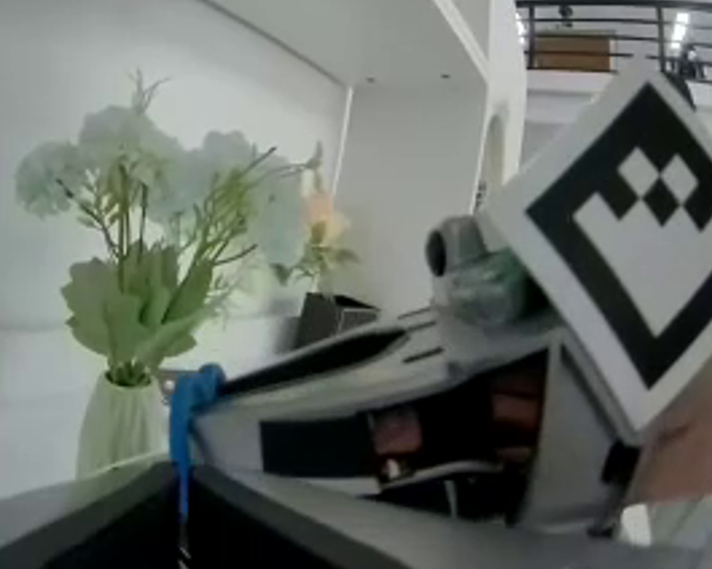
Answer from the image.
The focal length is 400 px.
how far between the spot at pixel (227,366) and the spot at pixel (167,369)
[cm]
11.0cm.

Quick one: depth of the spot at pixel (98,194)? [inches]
6.7in.

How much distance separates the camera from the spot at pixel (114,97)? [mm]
354mm.

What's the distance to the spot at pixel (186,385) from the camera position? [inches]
5.6in.

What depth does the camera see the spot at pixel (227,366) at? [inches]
22.5in.

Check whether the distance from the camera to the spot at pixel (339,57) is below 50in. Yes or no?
Yes.

